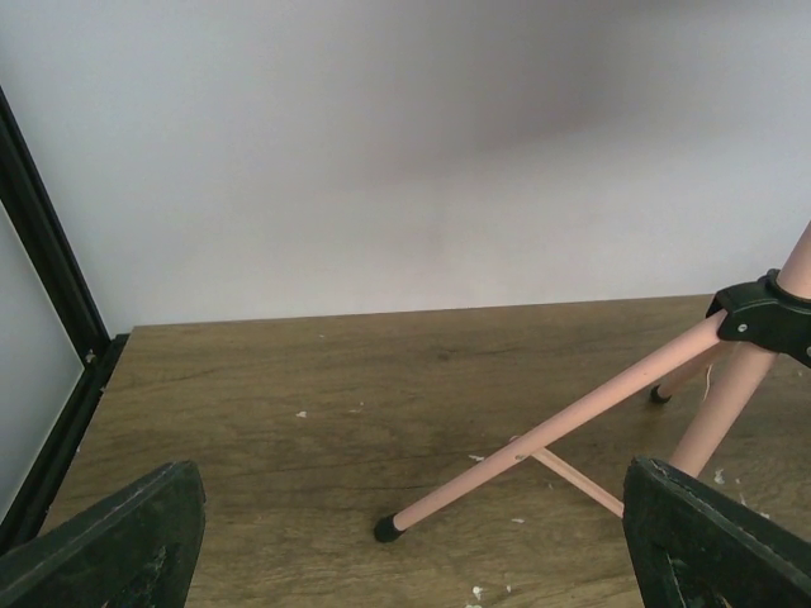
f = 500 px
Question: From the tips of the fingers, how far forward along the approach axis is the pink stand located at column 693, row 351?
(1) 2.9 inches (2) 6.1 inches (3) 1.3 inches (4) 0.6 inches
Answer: 2

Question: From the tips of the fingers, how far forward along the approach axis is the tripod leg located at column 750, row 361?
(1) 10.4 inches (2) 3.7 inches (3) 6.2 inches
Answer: 3

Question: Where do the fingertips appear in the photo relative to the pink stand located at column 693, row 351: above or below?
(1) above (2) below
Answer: 2

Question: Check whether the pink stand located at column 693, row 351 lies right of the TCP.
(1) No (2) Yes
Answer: 2

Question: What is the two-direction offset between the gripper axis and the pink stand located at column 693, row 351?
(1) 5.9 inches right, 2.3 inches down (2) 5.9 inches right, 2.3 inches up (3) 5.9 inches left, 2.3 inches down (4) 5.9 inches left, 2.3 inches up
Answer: 1

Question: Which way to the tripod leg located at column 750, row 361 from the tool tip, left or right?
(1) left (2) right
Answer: 2

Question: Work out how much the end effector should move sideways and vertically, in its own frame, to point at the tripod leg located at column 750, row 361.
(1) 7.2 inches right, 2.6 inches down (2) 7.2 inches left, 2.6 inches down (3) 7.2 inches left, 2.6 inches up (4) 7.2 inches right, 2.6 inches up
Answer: 1

